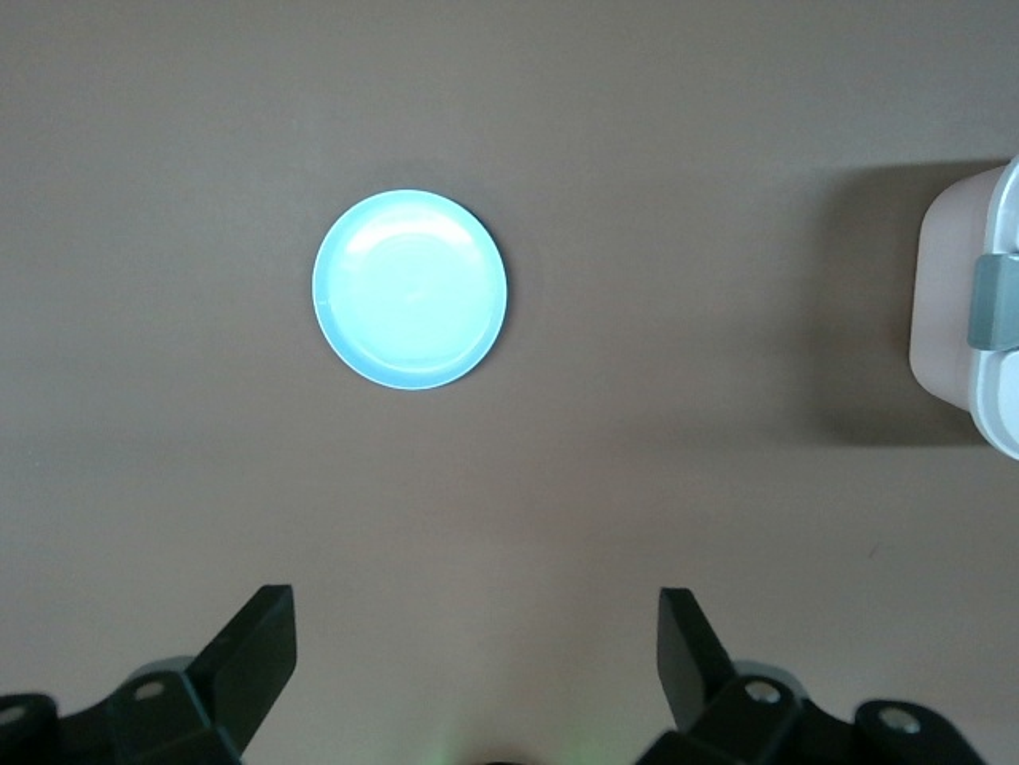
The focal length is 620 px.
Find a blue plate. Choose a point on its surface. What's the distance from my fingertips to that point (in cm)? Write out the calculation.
Where the fingertips would meet: at (475, 622), depth ≈ 16.4 cm
Blue plate: at (408, 279), depth ≈ 59.1 cm
Forward = object depth - fingertip depth = 59.1 - 16.4 = 42.7 cm
Right of the fingertips ≈ -9.1 cm
Down from the fingertips ≈ -16.7 cm
Distance = sqrt(forward^2 + right^2 + down^2) = sqrt(42.7^2 + (-9.1)^2 + (-16.7)^2) = 46.7 cm
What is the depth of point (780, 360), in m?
0.583
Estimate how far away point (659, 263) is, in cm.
57.5
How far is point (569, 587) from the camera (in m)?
0.645
